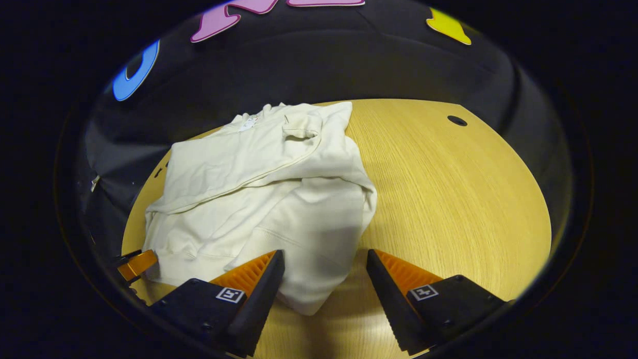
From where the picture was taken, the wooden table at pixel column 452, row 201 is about 16.8 centimeters away.
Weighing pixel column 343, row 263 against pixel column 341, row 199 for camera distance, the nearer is pixel column 343, row 263.
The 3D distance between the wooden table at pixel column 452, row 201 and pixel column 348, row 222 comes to 15.3 centimeters.
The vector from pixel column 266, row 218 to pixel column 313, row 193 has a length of 6.1 centimeters.
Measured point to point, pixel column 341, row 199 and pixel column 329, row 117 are 19.6 centimeters apart.
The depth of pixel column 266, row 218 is 16.3 centimeters.
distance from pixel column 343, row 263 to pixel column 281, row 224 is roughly 7.5 centimeters
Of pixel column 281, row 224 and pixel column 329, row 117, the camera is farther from pixel column 329, row 117.
